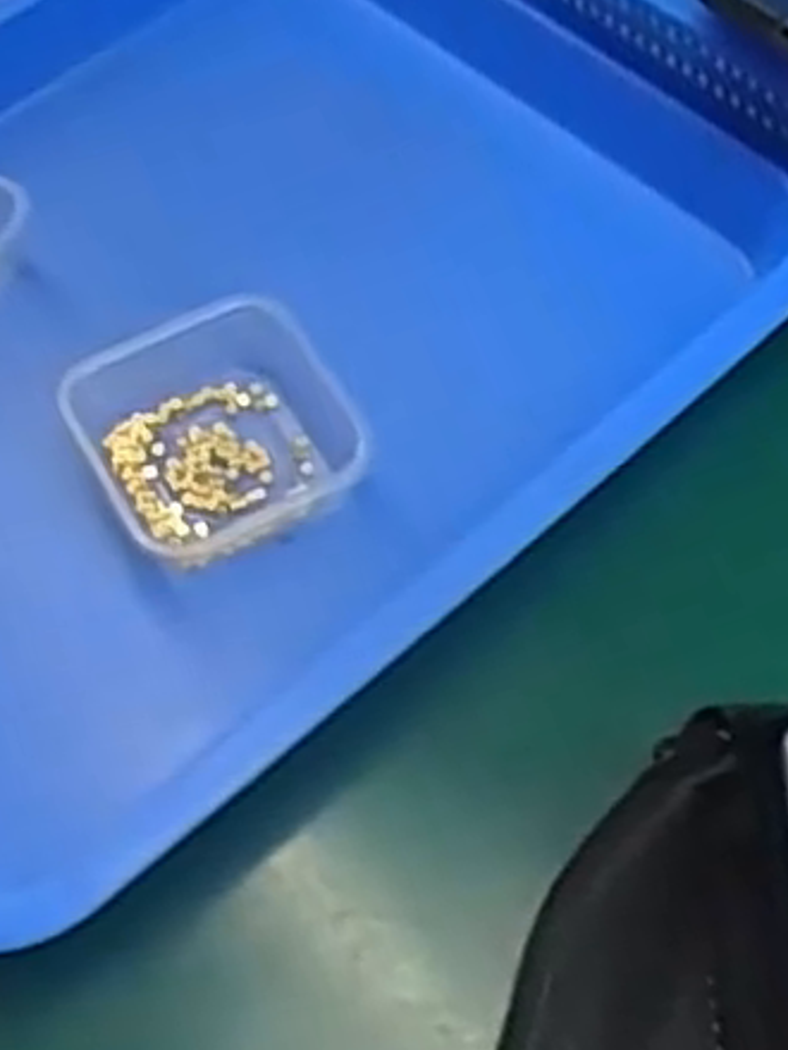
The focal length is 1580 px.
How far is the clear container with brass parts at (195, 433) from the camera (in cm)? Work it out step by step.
Endpoints: (101, 491), (330, 369)
Real span ≈ 8.2 cm
Apparent span = √((330 - 101)² + (491 - 369)²) = 259 px
Depth = focal length × real span / apparent span = 1580 × 8.2 / 259 = 50.0 cm
